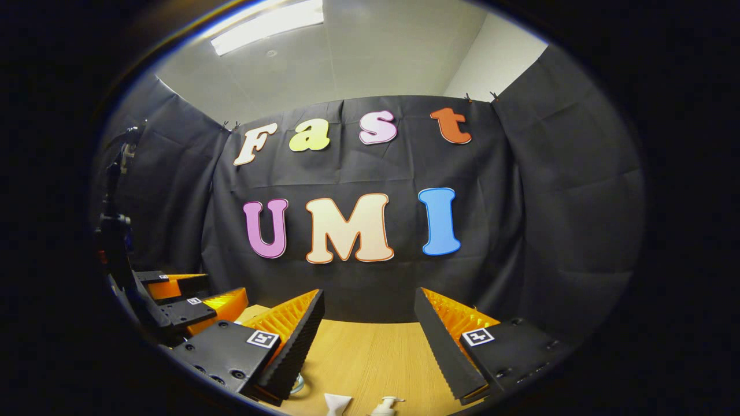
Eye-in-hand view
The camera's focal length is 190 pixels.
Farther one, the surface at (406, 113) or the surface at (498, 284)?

The surface at (406, 113).

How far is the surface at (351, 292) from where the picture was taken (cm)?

About 74.9 centimetres.

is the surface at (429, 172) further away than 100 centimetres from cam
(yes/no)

No.

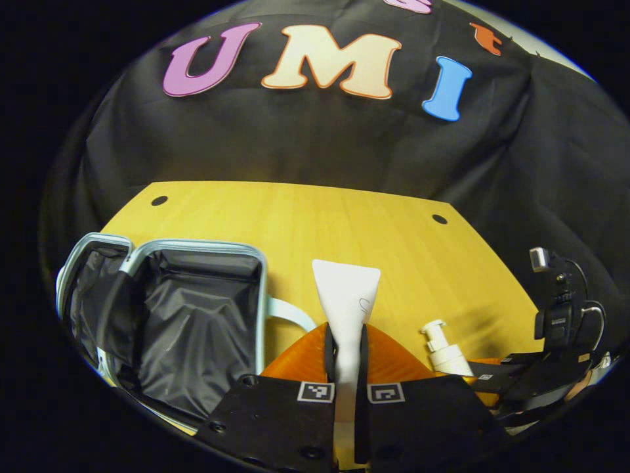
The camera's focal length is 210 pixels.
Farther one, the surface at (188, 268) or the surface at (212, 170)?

The surface at (212, 170).

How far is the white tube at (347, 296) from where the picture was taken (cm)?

About 13.9 centimetres.

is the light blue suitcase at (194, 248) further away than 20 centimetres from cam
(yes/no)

Yes.

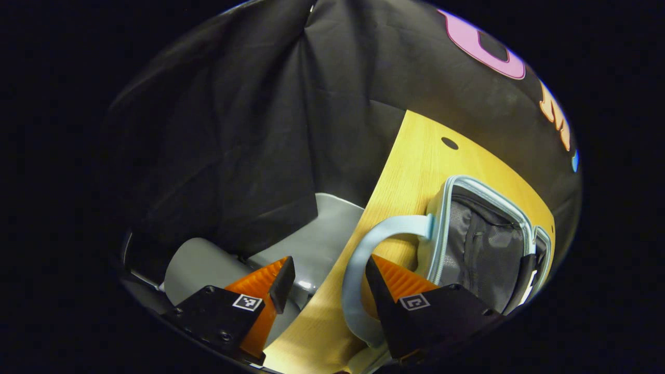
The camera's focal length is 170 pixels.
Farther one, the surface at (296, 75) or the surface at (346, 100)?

The surface at (346, 100).

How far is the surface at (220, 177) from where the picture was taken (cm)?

About 41.6 centimetres.

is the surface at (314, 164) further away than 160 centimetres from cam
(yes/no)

No.

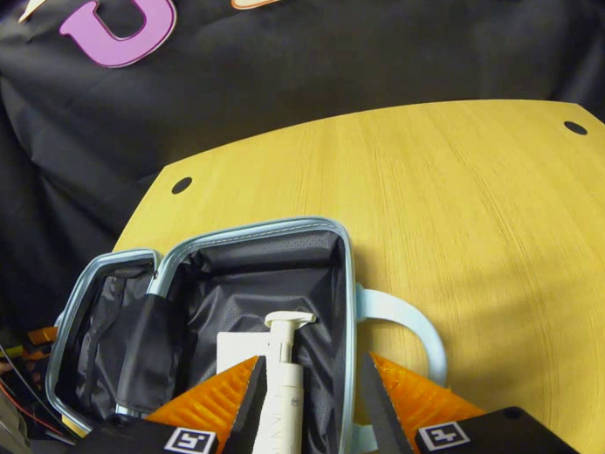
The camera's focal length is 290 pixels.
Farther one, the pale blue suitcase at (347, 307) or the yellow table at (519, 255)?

The yellow table.

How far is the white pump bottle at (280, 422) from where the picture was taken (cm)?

About 17.0 centimetres.

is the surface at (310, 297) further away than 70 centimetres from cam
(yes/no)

No.

